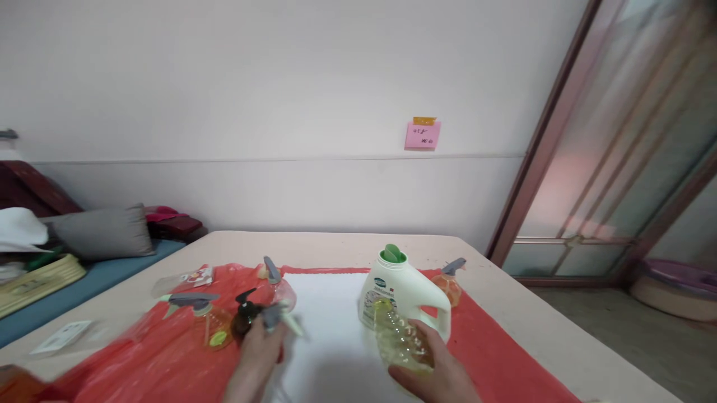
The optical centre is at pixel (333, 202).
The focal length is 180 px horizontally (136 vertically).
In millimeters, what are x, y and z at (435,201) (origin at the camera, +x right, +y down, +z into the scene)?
(563, -4, 974)

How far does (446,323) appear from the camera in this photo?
339 millimetres

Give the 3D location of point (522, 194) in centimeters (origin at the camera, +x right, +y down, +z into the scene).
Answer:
(87.4, -5.0, 81.7)

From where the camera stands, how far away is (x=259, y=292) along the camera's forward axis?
507mm

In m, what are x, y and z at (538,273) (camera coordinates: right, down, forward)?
(1.251, 0.578, 1.079)

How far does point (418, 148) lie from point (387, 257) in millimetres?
687

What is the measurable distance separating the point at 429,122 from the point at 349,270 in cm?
84.5

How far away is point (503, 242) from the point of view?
93.4 centimetres

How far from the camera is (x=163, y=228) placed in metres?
0.891

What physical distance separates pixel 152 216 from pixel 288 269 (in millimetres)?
832

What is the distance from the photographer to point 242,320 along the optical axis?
374mm

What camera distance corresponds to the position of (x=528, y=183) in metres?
0.780

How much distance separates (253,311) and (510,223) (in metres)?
1.183

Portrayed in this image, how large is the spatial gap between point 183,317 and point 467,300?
0.765 metres

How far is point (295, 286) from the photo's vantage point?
21.93 inches

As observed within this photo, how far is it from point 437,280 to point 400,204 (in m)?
0.607

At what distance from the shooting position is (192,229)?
0.922 m

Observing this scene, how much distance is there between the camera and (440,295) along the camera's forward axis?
0.336 meters
